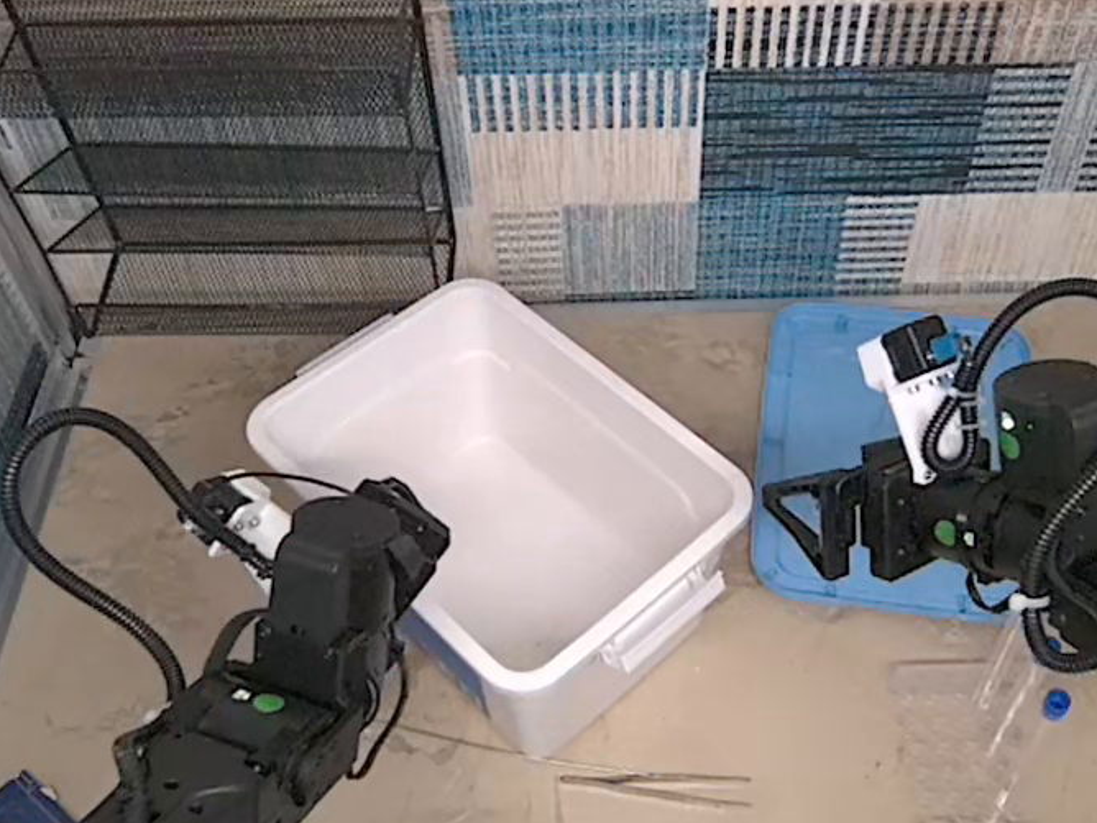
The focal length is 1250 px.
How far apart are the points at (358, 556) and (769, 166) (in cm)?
67.1
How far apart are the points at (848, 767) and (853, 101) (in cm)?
57.7
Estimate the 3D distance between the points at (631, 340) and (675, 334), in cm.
4.8
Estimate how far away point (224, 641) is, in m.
0.651
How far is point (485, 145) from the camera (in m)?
1.138
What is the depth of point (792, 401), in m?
1.157
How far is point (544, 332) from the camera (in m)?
0.983
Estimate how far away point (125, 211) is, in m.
1.160
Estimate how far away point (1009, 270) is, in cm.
127.1
